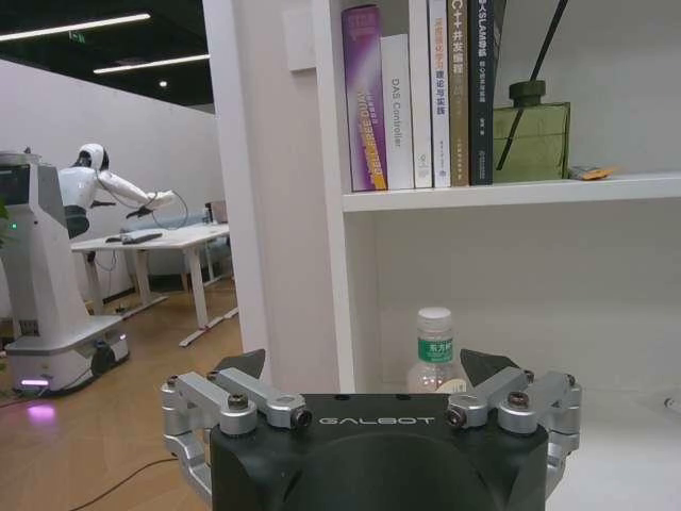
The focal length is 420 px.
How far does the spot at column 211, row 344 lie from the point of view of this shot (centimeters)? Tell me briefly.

292.9 centimetres or so.

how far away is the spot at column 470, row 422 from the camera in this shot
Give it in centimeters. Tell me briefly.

13.0 centimetres from the camera.

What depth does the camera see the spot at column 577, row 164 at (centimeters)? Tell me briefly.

It's roughly 60.8 centimetres from the lens.

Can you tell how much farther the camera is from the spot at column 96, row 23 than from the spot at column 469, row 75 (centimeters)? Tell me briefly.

517.2 centimetres more distance.

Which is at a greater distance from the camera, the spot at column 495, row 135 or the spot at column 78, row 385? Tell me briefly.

Probably the spot at column 78, row 385.

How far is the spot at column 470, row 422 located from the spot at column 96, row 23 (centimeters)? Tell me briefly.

roughly 722.6 centimetres

